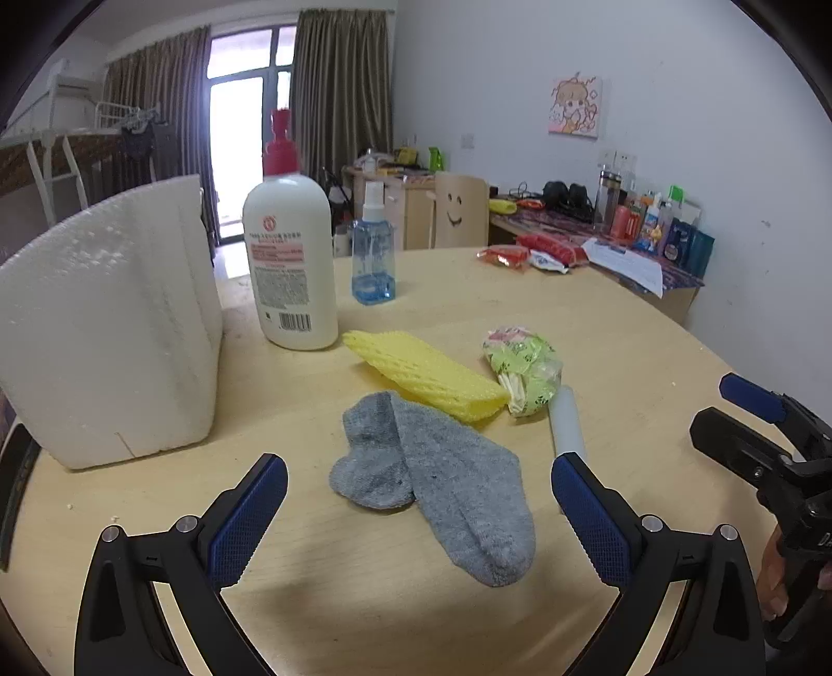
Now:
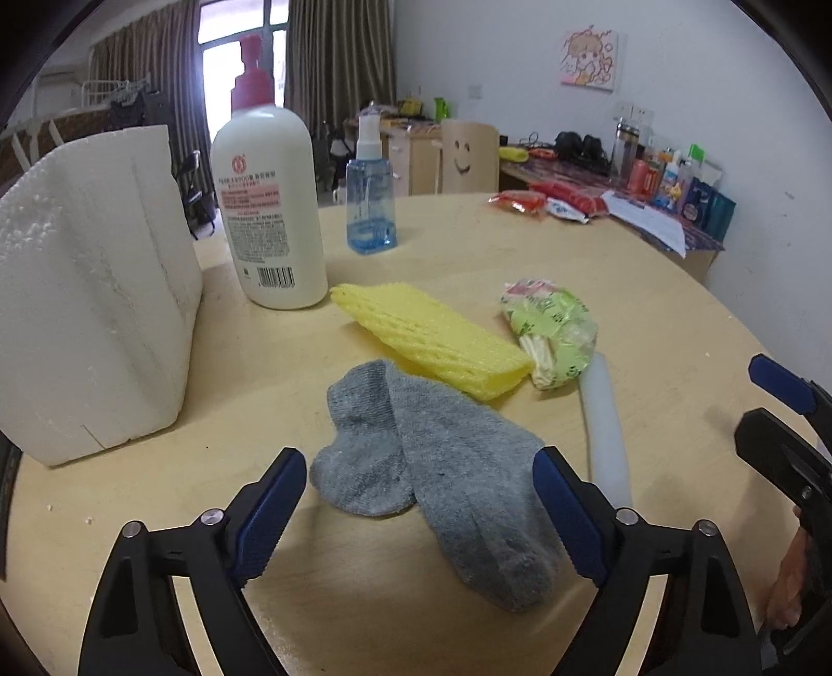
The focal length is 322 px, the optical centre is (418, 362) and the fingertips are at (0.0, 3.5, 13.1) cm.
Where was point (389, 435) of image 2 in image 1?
[392, 450]
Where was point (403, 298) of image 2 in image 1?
[403, 343]
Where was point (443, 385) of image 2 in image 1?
[435, 409]
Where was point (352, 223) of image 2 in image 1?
[357, 277]
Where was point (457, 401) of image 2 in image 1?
[446, 421]
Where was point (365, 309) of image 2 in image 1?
[373, 352]
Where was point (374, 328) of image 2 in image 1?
[380, 366]
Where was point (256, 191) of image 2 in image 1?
[283, 248]
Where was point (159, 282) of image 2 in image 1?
[196, 317]
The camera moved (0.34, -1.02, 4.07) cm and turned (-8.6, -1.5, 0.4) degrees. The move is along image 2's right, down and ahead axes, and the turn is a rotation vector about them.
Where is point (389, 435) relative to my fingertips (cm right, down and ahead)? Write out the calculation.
Same point in image 1: (392, 450)
Lens distortion: small
Without the rotation = (392, 450) rotated by (8.6, 1.5, -0.4) degrees = (402, 400)
Disparity in y = 400 − 435 = -35 px
Pixels from centre = 400 − 362 = 38 px
Depth = (focal length × move down − pixels from centre × move ahead) ÷ disparity = (322 × (-1.02) − 38 × 4.07) ÷ (-35) = (-328.44 − 154.66) ÷ (-35) = -483.1 ÷ (-35) = 13.8 cm
Right of the camera = (x − centre x) × depth ÷ focal length = (389 − 418) × 13.8 ÷ 322 = -1.2 cm
Down from the camera = (y − centre y) × depth ÷ focal length = (435 − 362) × 13.8 ÷ 322 = 3.1 cm
Offset = (right, down, depth) − fingertips = (-1.2, 3.1, 13.8) − (0.0, 3.5, 13.1) = (-1.2, -0.4, 0.7) cm
Between the fingers? maybe
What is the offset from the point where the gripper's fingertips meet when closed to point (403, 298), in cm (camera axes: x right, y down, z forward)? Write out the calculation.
Same point in image 1: (403, 343)
Lens distortion: small
Without the rotation = (403, 343) rotated by (8.6, 1.5, -0.4) degrees = (411, 294)
Disparity in x = 411 − 403 = 8 px, too small to triangulate
Depth by eye ≈ 20.2 cm
Right of the camera = (x − centre x) × depth ÷ focal length = (403 − 418) × 20.2 ÷ 322 = -0.9 cm
Down from the camera = (y − centre y) × depth ÷ focal length = (298 − 362) × 20.2 ÷ 322 = -4.0 cm
Offset = (right, down, depth) − fingertips = (-0.9, -4.0, 20.2) − (0.0, 3.5, 13.1) = (-0.9, -7.5, 7.1) cm
Between the fingers? no
